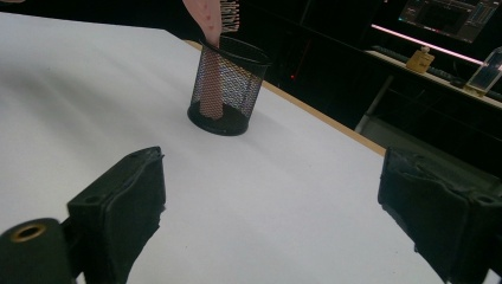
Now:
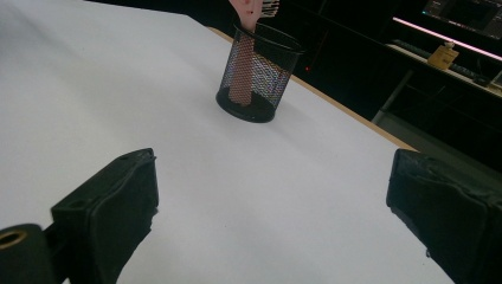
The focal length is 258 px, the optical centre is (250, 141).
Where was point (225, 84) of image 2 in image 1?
[196, 99]
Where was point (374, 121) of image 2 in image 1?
[360, 125]
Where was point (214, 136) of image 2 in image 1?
[183, 153]
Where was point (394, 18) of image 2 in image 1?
[373, 25]
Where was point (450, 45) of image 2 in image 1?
[425, 50]
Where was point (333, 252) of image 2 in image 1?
[301, 268]
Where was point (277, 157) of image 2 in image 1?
[248, 171]
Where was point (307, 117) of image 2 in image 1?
[282, 128]
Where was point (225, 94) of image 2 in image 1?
[196, 108]
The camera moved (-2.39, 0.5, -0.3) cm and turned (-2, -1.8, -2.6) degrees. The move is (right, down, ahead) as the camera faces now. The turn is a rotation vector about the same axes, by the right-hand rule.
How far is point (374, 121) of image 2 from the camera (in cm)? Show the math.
In image 1: (360, 125)
Lens distortion: small
Corrected for the turn = (360, 125) rotated by (2, 1.8, 2.6) degrees = (371, 121)
Shift in x = 371 - 374 = -3 px, too small to triangulate
Depth ≈ 164.4 cm
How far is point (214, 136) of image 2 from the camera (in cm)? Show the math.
In image 1: (183, 153)
Lens distortion: small
Corrected for the turn = (183, 153) rotated by (2, 1.8, 2.6) degrees = (191, 141)
Shift in x = 191 - 214 = -23 px
Pixels from centre = 191 - 250 = -59 px
Depth = (focal length * move right - pixels from centre * move ahead) / shift = (258 * (-2.39) - (-59) * (-0.3)) / (-23) = (-616.62 - 17.7) / (-23) = -634.32 / (-23) = 27.6 cm
